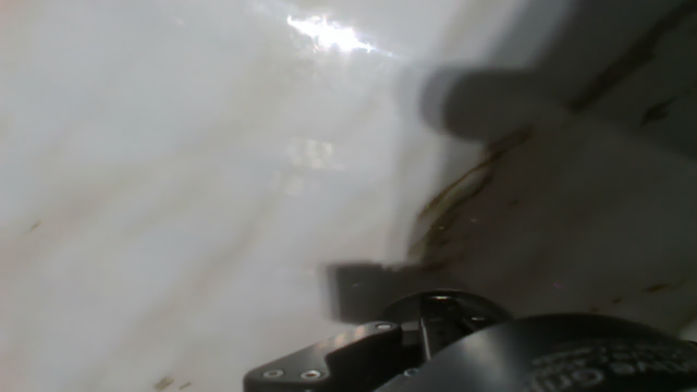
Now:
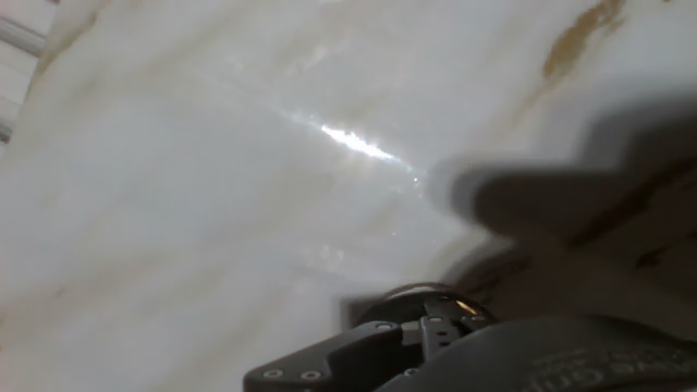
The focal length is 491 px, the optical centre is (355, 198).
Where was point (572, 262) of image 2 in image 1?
[575, 127]
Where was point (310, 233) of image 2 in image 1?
[292, 132]
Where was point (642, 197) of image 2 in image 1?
[647, 45]
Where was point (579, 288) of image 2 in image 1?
[584, 153]
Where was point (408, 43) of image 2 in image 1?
out of view
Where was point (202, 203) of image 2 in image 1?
[165, 113]
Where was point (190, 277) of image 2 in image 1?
[167, 196]
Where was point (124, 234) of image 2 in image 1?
[86, 159]
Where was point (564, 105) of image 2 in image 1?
out of view
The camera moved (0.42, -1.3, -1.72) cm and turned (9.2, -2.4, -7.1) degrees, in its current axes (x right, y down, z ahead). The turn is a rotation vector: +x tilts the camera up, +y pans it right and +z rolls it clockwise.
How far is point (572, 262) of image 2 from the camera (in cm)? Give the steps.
In image 1: (575, 127)
Lens distortion: small
With the camera's turn undone = (575, 127) rotated by (-9.2, 2.4, 7.1) degrees = (601, 235)
Shift in x = 601 - 572 = 29 px
Pixels from centre = 601 - 355 = 246 px
Depth = (focal length · move right - pixels from centre · move ahead) / shift = (491 · 0.42 - 246 · (-1.72)) / 29 = (206.22 - (-423.12)) / 29 = 629.34 / 29 = 21.7 cm
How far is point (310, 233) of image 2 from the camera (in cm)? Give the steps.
In image 1: (292, 132)
Lens distortion: small
With the camera's turn undone = (292, 132) rotated by (-9.2, 2.4, 7.1) degrees = (317, 205)
Shift in y = 205 - 233 = -28 px
Pixels from centre = 205 - 198 = 7 px
Depth = (focal length · move down - pixels from centre · move ahead) / shift = (491 · (-1.3) - 7 · (-1.72)) / (-28) = (-638.3 - (-12.04)) / (-28) = -626.26 / (-28) = 22.4 cm
